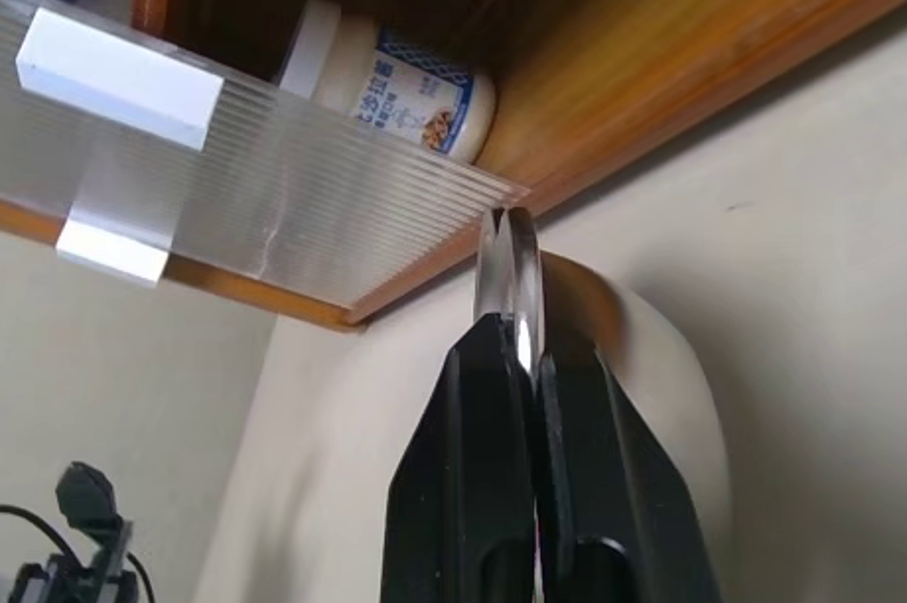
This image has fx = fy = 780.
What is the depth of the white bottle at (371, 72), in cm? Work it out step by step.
Real size ≈ 9.7 cm
Edge pixels: (295, 41), (490, 121)
Size in the image = √((490 - 295)² + (121 - 41)²) = 211 px
Distance = focal length × real size / size in the image = 780 × 9.7 / 211 = 35.9 cm
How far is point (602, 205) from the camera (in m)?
0.274
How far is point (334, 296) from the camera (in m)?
0.452
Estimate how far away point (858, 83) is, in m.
0.181
